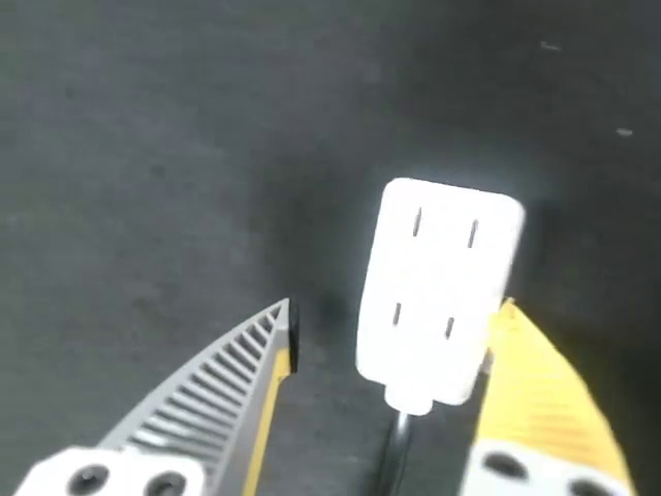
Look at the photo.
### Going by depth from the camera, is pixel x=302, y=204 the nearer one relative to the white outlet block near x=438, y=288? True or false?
False.

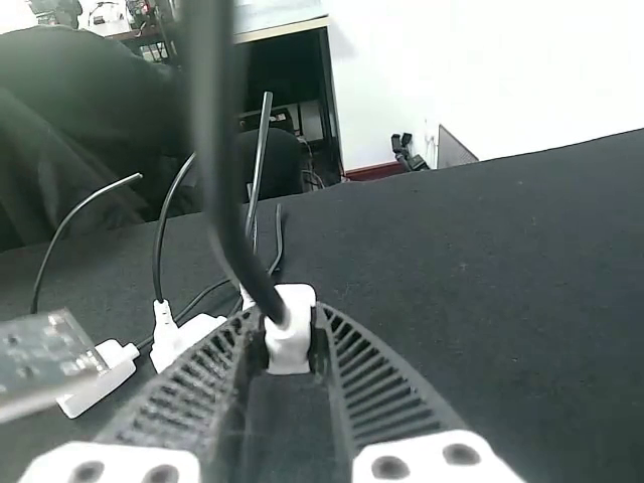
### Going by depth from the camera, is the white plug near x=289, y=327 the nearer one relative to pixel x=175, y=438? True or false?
False.

